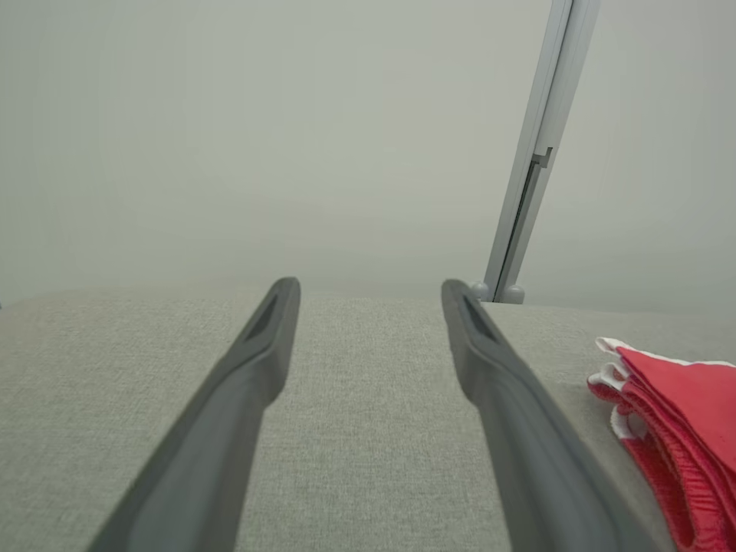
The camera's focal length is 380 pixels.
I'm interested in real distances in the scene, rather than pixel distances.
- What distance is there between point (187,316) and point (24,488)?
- Looks like 181 mm.
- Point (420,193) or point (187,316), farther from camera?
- Point (420,193) sits farther back.
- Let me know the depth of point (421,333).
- Close to 355 mm.
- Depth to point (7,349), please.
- I'd say 311 mm.
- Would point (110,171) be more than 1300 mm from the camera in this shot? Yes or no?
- No
